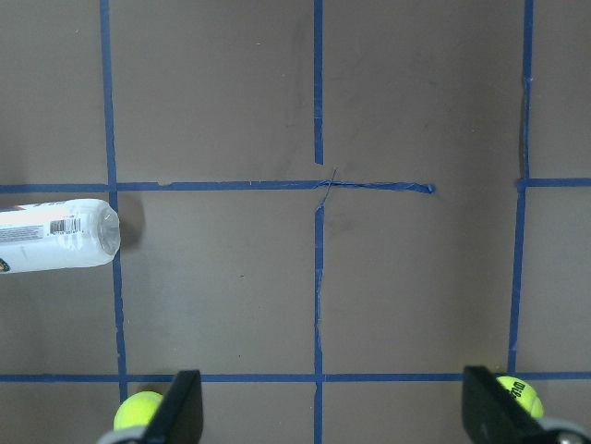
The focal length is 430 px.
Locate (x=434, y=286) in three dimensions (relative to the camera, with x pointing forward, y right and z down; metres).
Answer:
(0.523, 0.168, 0.076)

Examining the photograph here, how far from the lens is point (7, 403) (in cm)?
54.8

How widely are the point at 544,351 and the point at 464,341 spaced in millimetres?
102

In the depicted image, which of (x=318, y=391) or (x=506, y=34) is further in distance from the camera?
(x=318, y=391)

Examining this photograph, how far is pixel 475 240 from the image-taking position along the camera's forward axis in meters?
0.52

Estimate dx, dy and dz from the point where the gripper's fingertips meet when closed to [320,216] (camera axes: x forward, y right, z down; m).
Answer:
(0.351, 0.017, -0.066)

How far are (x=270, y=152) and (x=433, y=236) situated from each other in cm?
21.9

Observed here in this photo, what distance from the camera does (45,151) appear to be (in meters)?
0.50

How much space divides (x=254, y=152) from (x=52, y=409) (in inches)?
16.50

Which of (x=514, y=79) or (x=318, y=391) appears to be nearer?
(x=514, y=79)

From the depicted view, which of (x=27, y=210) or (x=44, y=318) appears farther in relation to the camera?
(x=44, y=318)

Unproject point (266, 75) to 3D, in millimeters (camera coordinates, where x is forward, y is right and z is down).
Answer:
(490, -35, -169)

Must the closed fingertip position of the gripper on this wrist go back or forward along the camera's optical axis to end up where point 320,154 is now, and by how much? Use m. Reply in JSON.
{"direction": "forward", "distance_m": 0.341}

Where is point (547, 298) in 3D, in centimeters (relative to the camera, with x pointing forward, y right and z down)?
(52.4, 30.6, 9.2)

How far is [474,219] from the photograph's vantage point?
51.1 centimetres

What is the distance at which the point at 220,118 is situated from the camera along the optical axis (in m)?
0.50

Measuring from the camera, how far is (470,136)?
49.8cm

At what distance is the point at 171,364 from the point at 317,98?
1.217ft

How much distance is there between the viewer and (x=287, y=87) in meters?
0.49

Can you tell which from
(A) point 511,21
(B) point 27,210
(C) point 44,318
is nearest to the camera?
(B) point 27,210

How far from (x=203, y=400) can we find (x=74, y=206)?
285 mm

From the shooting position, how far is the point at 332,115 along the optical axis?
0.49 metres

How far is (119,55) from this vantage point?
48.7 centimetres

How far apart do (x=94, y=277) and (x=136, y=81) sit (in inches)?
9.43

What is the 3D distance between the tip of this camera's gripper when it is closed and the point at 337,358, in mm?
394

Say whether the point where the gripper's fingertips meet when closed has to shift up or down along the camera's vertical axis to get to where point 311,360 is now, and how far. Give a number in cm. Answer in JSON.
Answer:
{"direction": "down", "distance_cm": 11.3}

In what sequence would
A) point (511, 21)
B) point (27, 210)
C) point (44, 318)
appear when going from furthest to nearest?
point (44, 318)
point (511, 21)
point (27, 210)
